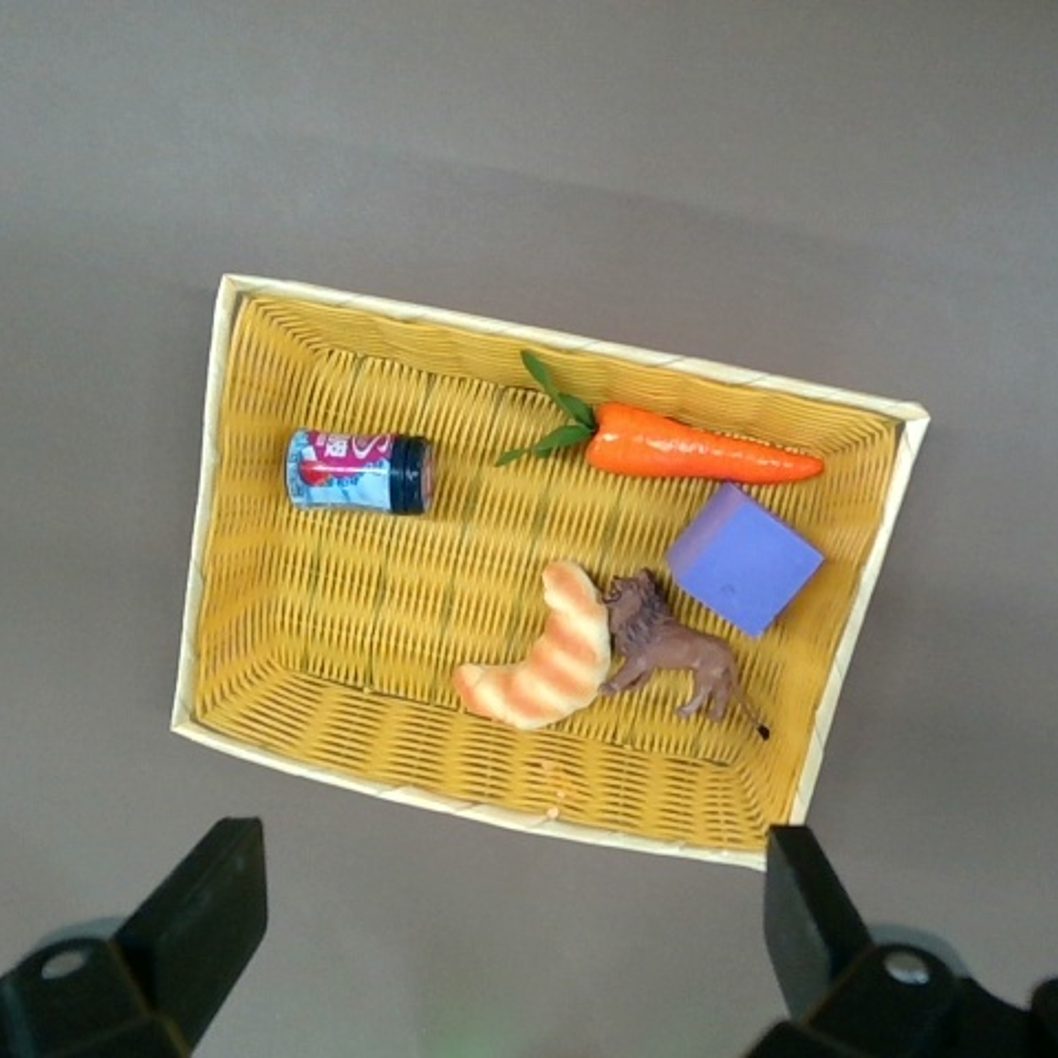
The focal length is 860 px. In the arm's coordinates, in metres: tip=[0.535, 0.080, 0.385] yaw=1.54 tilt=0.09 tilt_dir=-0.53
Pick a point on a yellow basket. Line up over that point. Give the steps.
Yellow basket: pixel (333, 622)
Spot straight below the gripper: (584, 507)
Error right in the picture ≈ -0.166 m
Error up in the picture ≈ -0.077 m
Picture right, in the arm's axes = (cos(yaw), sin(yaw)) = (cos(1.54), sin(1.54)) = (0.031, 1.000)
Picture up, in the arm's axes = (-sin(yaw), cos(yaw)) = (-1.000, 0.031)
Move = error right × picture right + error up × picture up = -0.166 × (0.031, 1.000) + (-0.077) × (-1.000, 0.031) = (0.072, -0.168) m
Target = tip + move = (0.535, 0.080) + (0.072, -0.168) = (0.607, -0.088) m
Distance to move = √(0.072² + (-0.168)²) = 0.183 m
Already lined up (within 0.02 m)? 0.183 ≥ 0.02, so no
